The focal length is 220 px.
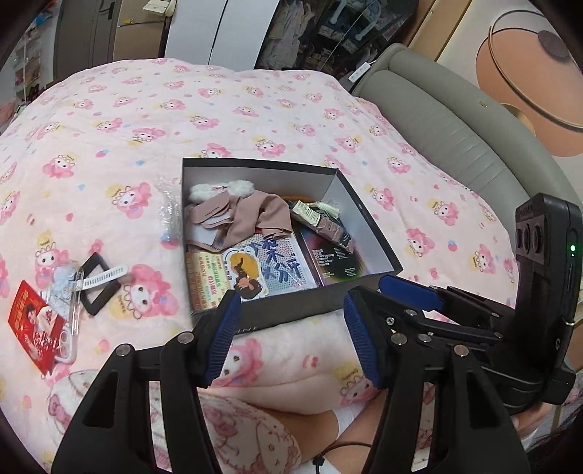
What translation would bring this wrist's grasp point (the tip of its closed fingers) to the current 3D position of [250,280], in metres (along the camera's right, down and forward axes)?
(-0.051, 0.019, 0.154)

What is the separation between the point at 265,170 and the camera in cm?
35.9

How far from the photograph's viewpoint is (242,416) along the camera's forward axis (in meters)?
0.16

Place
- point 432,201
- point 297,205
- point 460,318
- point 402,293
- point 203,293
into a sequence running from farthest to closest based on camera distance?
point 432,201 > point 297,205 > point 203,293 > point 402,293 > point 460,318

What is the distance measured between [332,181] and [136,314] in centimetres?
41.2

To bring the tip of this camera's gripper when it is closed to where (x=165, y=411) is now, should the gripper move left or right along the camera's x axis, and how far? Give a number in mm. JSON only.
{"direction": "left", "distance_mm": 33}

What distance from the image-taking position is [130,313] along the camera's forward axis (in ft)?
0.74

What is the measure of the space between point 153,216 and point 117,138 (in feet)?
0.92

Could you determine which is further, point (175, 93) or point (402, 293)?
point (175, 93)

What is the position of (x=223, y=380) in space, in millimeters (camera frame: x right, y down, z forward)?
(-79, 168, 221)

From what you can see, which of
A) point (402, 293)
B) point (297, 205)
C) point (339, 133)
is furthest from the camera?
point (339, 133)

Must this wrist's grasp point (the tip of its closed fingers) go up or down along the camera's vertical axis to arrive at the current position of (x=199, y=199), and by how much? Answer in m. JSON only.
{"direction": "up", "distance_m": 0.095}

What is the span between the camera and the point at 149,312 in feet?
0.78

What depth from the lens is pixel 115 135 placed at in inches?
14.71

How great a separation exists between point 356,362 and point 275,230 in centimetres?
23.0

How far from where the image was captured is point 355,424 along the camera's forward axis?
0.23m

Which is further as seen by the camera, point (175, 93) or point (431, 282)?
point (175, 93)

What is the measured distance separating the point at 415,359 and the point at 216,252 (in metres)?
0.27

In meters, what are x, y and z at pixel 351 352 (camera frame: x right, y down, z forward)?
(0.089, 0.163, 0.287)

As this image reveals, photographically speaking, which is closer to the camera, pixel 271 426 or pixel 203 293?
pixel 271 426

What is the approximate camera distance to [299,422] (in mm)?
216

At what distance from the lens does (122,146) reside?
364 millimetres

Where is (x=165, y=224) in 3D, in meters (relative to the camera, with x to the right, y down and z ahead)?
(-0.200, -0.025, 0.320)

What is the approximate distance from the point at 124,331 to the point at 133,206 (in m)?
0.21

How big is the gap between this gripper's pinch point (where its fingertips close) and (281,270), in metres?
0.18

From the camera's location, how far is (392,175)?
58.7 cm

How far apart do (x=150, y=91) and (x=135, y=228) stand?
58.6cm
